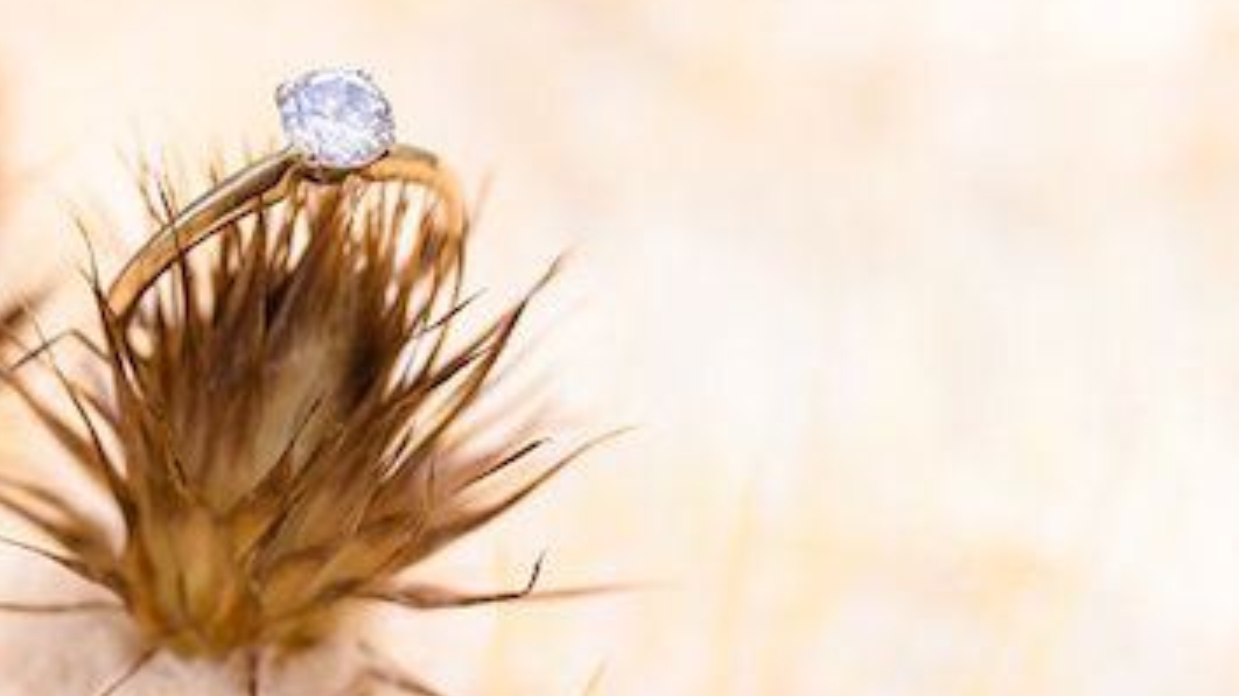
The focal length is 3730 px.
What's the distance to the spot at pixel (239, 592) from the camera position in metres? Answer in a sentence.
The depth of the spot at pixel (239, 592) is 0.201 meters.

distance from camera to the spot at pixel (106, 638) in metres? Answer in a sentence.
Along the camera's viewing axis, the spot at pixel (106, 638) is 0.208 meters out.

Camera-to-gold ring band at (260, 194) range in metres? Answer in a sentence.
Measured from the camera, the gold ring band at (260, 194) is 0.195 meters away.

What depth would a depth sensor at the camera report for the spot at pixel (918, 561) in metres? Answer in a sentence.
Measured from the camera, the spot at pixel (918, 561) is 0.244 meters away.

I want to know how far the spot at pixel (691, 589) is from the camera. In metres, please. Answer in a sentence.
From where the picture was taken, the spot at pixel (691, 589) is about 0.234 meters away.

